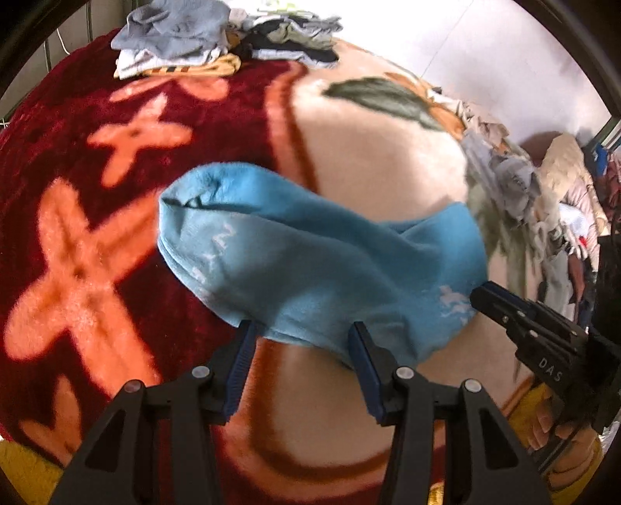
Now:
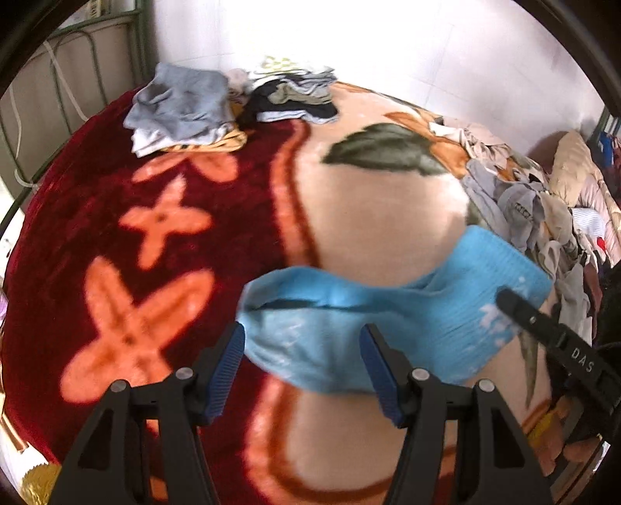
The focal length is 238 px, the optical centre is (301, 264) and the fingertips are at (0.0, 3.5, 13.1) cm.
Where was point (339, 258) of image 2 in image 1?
[337, 182]
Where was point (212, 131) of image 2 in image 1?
[205, 52]
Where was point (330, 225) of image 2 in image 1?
[328, 149]
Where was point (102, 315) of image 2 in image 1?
[52, 245]
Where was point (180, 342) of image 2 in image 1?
[139, 272]
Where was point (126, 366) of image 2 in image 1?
[74, 307]
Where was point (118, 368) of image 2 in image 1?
[65, 310]
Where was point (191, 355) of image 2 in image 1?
[152, 289]
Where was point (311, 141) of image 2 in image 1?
[309, 77]
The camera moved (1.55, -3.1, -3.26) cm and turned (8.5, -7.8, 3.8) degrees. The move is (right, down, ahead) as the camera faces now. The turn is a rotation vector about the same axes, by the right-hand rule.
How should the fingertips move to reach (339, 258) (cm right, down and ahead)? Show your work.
Same point in image 1: (337, 182)
Lens distortion: too large to triangulate
Depth by eye ~ 20.2 cm
Right of the camera = (x - centre x) * depth / focal length = (339 - 301) * 20.2 / 238 = 3.2 cm
Down from the camera = (y - centre y) * depth / focal length = (258 - 264) * 20.2 / 238 = -0.5 cm
Offset = (right, down, depth) - fingertips = (3.2, -0.5, 20.2) - (0.0, 3.5, 13.1) = (3.2, -4.0, 7.1) cm
Would closing now pinch that exact spot? no
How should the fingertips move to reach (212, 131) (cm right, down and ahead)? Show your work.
Same point in image 1: (205, 52)
Lens distortion: too large to triangulate
Depth by eye ~ 22.8 cm
Right of the camera ~ -10.1 cm
Down from the camera ~ -15.2 cm
Offset = (right, down, depth) - fingertips = (-10.1, -15.2, 22.8) - (0.0, 3.5, 13.1) = (-10.1, -18.7, 9.7) cm
Would closing now pinch that exact spot? no
